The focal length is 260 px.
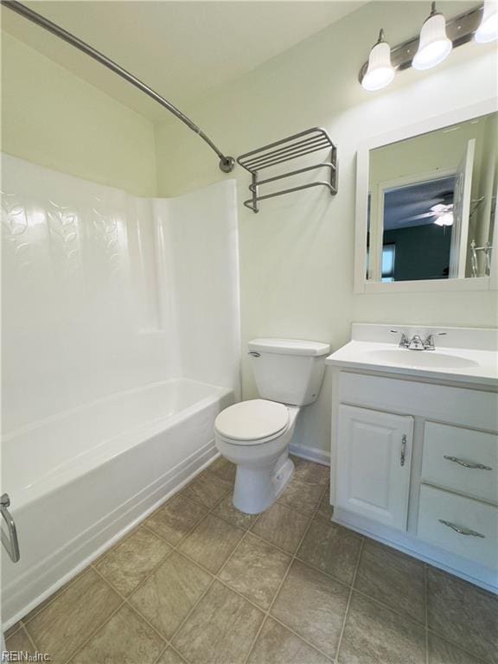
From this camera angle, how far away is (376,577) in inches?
39.1

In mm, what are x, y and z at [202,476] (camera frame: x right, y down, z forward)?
(-280, 877, 1571)

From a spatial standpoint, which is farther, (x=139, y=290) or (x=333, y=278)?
(x=139, y=290)

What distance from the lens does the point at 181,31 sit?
4.40 ft

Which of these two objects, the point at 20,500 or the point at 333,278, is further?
the point at 333,278

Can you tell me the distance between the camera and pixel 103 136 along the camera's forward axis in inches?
69.4

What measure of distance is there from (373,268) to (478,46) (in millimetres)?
930

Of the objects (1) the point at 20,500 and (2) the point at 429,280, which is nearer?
(1) the point at 20,500

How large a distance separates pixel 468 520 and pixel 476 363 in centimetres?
56

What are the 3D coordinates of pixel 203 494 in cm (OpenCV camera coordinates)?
(-25, 90, 143)

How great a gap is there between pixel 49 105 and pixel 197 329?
1594 mm

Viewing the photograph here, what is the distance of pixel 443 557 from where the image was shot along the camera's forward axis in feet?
3.33

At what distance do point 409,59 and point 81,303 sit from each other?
6.90ft

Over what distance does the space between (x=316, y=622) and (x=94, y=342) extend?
1778mm

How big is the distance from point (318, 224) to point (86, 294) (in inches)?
59.5

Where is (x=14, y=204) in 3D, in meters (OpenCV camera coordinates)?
(-1.23, -0.67, 1.37)

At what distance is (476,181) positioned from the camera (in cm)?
112

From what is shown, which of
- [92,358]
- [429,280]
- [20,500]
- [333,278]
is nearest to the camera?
[20,500]

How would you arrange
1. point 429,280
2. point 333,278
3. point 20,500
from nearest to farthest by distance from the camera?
point 20,500 → point 429,280 → point 333,278

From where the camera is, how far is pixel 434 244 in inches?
47.9

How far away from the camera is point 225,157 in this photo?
1.69m

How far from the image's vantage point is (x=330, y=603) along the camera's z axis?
0.92 metres

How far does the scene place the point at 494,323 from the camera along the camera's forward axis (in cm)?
113
